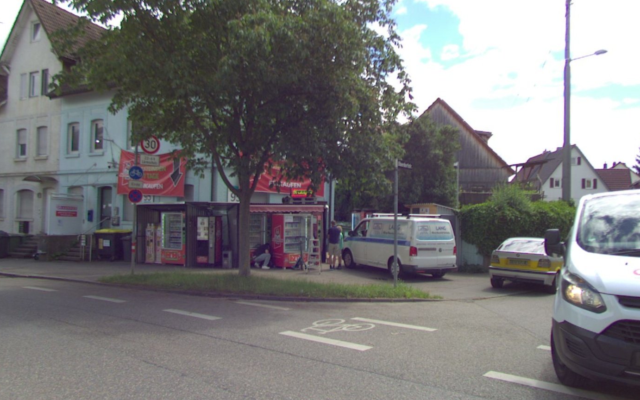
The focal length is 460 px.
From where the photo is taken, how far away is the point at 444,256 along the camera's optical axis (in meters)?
14.2

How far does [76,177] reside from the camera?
71.8 ft

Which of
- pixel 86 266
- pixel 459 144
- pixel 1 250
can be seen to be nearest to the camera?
pixel 86 266

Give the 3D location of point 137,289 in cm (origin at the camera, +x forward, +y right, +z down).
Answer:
(1203, -479, 228)

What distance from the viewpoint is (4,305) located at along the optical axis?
8650 millimetres

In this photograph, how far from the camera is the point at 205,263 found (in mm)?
16762

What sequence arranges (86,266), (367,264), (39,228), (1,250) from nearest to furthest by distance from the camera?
(367,264), (86,266), (1,250), (39,228)

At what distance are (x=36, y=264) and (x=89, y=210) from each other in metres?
3.40

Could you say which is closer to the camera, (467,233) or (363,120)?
(363,120)

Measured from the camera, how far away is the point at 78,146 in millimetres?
21892

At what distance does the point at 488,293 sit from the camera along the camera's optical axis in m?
11.7

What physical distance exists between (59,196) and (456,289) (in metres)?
19.3

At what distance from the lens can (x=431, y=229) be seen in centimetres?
1412

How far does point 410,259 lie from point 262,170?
211 inches

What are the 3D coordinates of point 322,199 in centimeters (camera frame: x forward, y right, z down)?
(2048, 13, -2)

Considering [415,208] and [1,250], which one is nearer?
[415,208]

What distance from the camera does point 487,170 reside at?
2670cm

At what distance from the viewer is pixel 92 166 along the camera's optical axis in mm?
21442

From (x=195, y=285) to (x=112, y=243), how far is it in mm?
9435

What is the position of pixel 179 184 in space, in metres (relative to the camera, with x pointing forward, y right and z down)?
(18.70, -5.68, -0.59)

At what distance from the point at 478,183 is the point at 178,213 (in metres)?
15.5

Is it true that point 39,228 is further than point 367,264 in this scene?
Yes

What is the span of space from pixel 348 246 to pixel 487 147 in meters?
13.6
